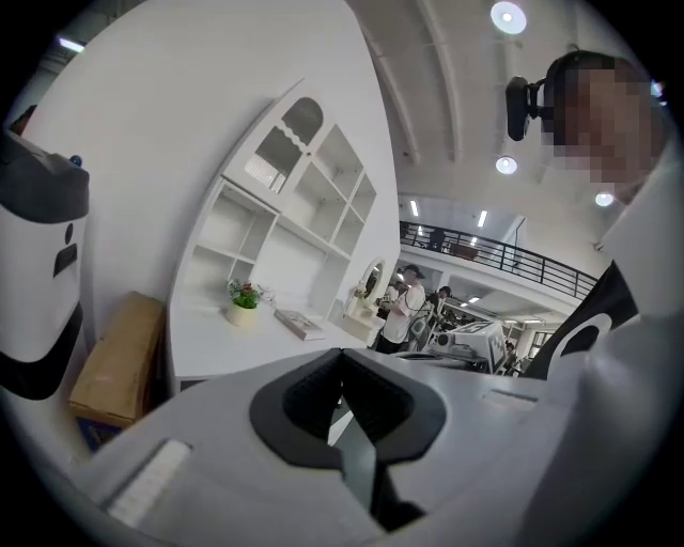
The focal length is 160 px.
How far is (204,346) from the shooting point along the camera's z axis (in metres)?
0.36

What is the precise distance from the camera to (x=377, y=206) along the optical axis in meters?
1.93

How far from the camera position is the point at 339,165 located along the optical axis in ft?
3.77

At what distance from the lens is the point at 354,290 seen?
2009 mm

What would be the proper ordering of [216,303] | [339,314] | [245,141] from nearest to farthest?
[245,141], [216,303], [339,314]

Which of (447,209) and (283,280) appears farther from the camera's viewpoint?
(447,209)

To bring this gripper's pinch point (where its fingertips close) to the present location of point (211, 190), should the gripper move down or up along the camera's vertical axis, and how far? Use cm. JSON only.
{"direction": "up", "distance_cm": 35.7}

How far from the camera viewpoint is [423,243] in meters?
4.91

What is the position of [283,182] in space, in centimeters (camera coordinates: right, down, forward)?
(-28.0, -41.9, 67.7)

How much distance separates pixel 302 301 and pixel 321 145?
1239 millimetres

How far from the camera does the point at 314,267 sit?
53.45 inches

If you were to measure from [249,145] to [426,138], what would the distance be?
6.03 meters

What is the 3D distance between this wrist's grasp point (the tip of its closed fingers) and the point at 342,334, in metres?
1.04

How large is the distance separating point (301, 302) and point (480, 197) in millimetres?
6138

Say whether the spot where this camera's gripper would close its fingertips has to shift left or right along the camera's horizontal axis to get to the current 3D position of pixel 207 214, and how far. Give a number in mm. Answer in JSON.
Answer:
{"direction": "left", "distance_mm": 506}

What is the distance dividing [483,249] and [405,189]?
330.8 centimetres

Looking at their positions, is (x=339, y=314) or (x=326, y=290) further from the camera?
(x=339, y=314)

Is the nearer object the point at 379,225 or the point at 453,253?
the point at 379,225

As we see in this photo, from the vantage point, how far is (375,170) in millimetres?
1672

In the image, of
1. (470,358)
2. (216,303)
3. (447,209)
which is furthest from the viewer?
(447,209)

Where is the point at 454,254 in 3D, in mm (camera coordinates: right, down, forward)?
(3334, -488, 4259)

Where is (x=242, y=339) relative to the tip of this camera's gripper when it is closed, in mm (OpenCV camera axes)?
(-378, 196, 397)

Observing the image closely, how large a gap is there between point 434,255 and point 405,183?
2.92 metres

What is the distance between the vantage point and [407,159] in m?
4.91

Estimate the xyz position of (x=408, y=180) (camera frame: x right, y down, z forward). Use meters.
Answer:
(2.362, -3.299, 5.142)

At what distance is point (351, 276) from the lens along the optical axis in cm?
187.5

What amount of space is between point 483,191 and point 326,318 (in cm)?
616.3
